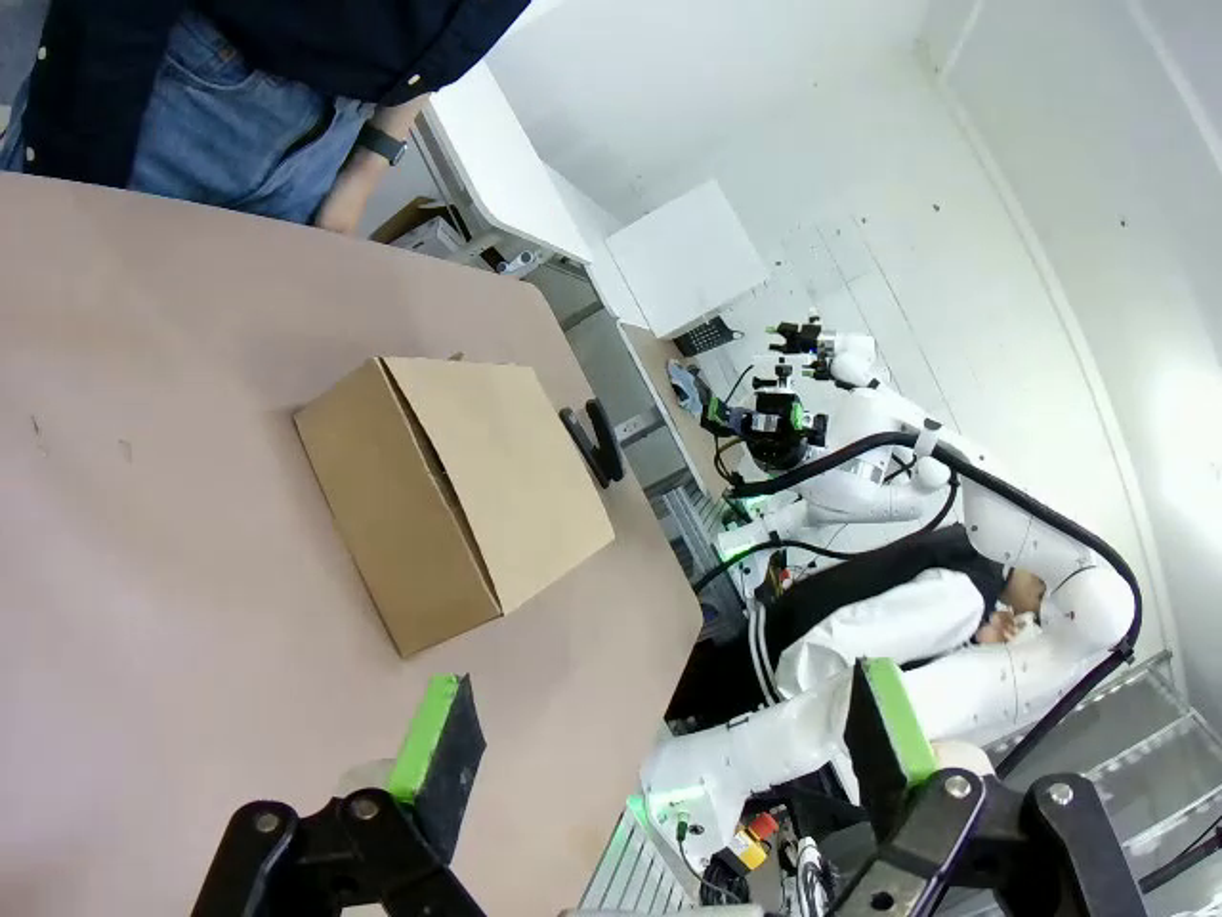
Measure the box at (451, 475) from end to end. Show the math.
Physical size ≈ 18.4 cm
Opposite edges: (394, 357), (516, 610)
Size in the image = √((516 − 394)² + (610 − 357)²) = 281 px
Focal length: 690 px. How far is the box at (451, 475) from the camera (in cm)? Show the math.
Depth = focal length × physical size ÷ size in the image = 690 × 18.4 ÷ 281 = 45.2 cm
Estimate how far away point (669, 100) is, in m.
2.68
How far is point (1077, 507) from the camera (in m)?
3.05
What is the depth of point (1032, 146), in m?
2.38
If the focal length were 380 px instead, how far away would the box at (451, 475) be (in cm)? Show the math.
Depth = focal length × physical size ÷ size in the image = 380 × 18.4 ÷ 281 = 24.9 cm
